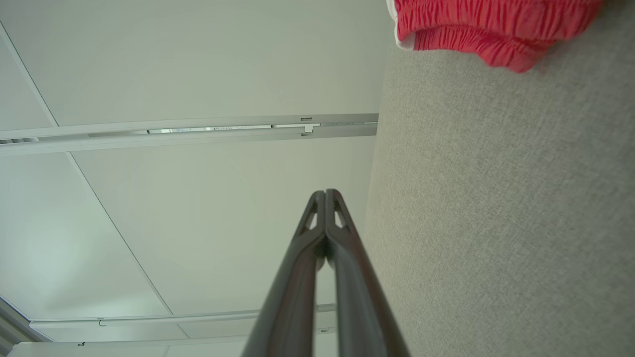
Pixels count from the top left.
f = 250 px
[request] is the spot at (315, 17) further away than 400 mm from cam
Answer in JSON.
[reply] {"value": true}
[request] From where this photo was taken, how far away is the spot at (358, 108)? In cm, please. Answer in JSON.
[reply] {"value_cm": 74.2}
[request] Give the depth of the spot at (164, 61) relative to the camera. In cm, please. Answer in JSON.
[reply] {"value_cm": 63.8}
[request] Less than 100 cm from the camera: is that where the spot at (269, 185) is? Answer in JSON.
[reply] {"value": true}
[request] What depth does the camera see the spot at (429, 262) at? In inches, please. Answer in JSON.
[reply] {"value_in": 9.7}
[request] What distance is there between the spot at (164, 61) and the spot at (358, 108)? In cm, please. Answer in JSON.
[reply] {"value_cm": 54.9}
